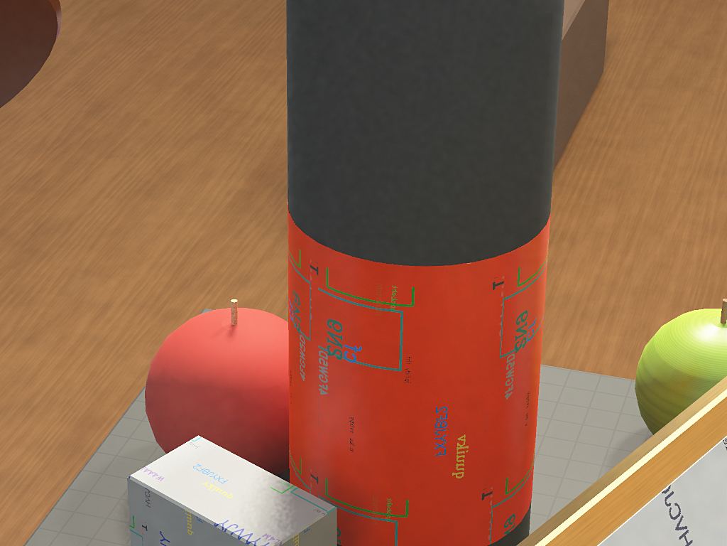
The point at (456, 325) has a depth from the camera of 61.9 centimeters.
Ranking the point at (331, 528) and the point at (255, 298) by depth, the farther comes out as the point at (255, 298).
Out of the point at (427, 135) and the point at (260, 151), the one further from the camera is the point at (260, 151).
The range from the camera to the point at (160, 190) is 268.3 centimeters.
The distance from the camera to the point at (471, 288) comes out to 61.4 centimeters.
